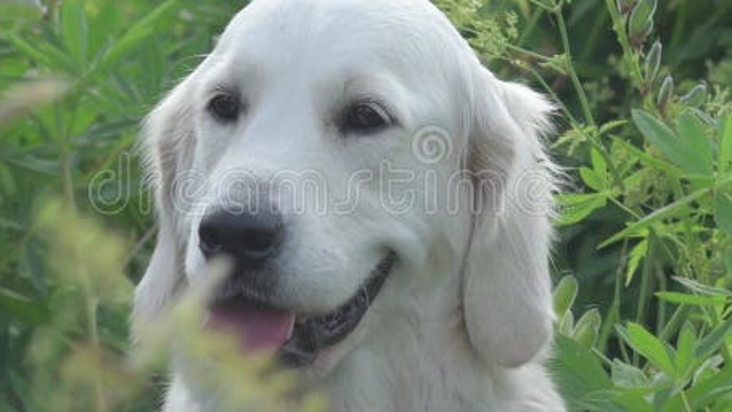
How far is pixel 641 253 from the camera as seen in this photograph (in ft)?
11.2

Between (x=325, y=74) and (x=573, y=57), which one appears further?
(x=573, y=57)

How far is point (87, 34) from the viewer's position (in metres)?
3.86

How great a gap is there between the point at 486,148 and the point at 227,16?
1805 millimetres

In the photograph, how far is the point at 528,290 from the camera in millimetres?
3218

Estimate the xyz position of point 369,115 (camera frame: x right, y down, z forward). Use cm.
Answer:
(1, -16, 307)

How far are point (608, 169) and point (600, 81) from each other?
195 centimetres

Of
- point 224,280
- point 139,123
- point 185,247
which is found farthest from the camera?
point 139,123

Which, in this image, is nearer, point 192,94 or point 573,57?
point 192,94

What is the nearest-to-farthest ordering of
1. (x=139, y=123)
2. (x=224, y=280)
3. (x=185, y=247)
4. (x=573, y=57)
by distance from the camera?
1. (x=224, y=280)
2. (x=185, y=247)
3. (x=139, y=123)
4. (x=573, y=57)

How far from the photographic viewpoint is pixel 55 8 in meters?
4.09

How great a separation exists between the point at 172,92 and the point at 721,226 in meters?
1.22

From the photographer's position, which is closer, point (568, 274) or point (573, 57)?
point (568, 274)

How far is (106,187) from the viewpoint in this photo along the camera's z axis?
13.7 ft

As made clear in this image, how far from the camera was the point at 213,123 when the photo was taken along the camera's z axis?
3.18 metres

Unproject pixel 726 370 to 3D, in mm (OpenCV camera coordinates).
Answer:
(640, 293, 3058)

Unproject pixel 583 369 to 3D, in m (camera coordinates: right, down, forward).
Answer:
(0.41, 0.31, 3.28)

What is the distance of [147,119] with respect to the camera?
3623 millimetres

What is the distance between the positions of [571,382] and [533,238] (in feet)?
0.95

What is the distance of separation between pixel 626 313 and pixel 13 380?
74.1 inches

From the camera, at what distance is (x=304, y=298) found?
2899 millimetres

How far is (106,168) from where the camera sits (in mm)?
4128

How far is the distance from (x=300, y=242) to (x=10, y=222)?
1372 millimetres
